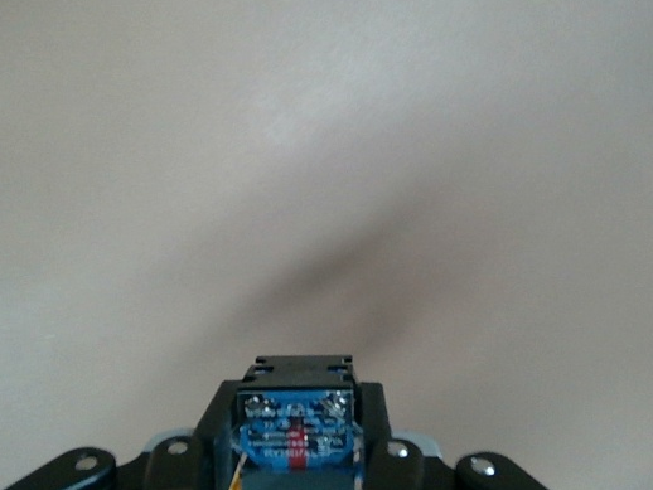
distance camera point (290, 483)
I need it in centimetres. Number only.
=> 13.8
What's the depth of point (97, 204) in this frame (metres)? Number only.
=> 0.362
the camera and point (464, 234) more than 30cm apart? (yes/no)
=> yes
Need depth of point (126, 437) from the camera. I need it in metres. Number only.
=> 0.402
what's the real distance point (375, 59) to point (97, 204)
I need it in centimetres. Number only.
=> 22.7
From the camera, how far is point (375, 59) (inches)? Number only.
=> 13.1
